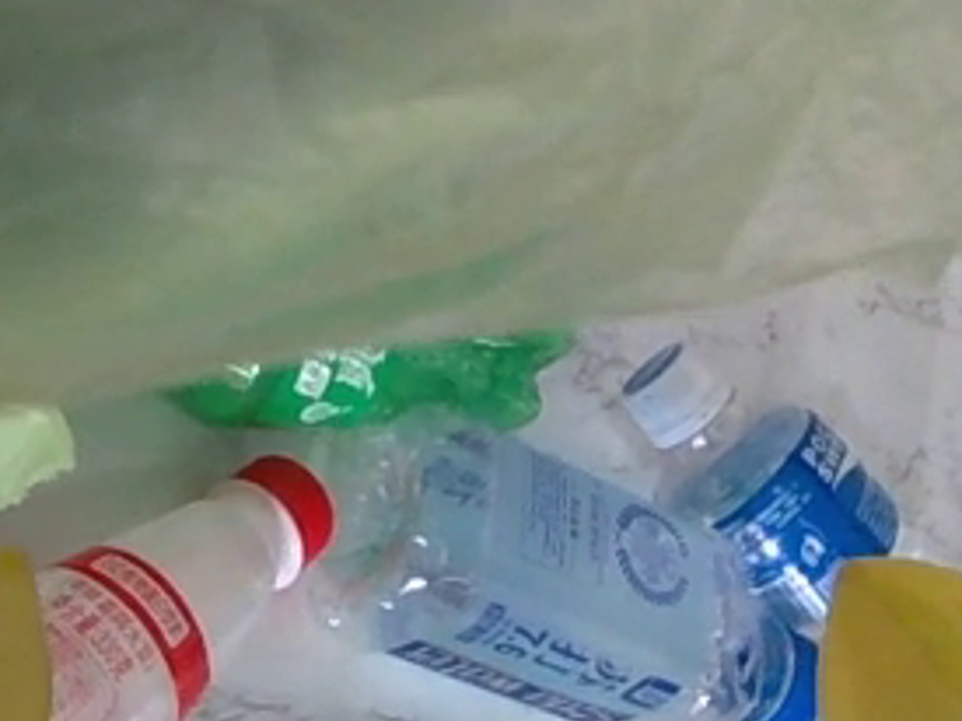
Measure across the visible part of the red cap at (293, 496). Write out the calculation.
Real span ≈ 2.8 cm
Endpoints: (262, 456), (328, 542)
Span in pixels = √((328 − 262)² + (542 − 456)²) = 108 px
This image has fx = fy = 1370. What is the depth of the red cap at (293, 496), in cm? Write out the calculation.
Depth = focal length × real span / span in pixels = 1370 × 2.8 / 108 = 35.5 cm
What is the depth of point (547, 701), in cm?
37.5
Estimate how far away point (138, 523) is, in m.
0.348
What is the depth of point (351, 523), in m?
0.365
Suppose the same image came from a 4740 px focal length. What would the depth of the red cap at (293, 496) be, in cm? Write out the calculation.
Depth = focal length × real span / span in pixels = 4740 × 2.8 / 108 = 122.9 cm
